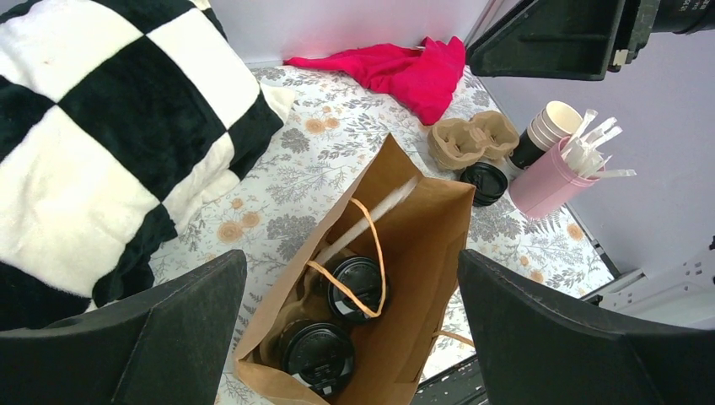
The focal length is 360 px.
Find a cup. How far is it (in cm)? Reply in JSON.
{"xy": [550, 185], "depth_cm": 71.7}
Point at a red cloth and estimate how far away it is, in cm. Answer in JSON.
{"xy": [411, 73], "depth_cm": 85.4}
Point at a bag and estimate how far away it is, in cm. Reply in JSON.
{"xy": [423, 228], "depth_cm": 45.2}
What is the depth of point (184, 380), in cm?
9.4
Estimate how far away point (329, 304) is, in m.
0.465
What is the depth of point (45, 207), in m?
0.371
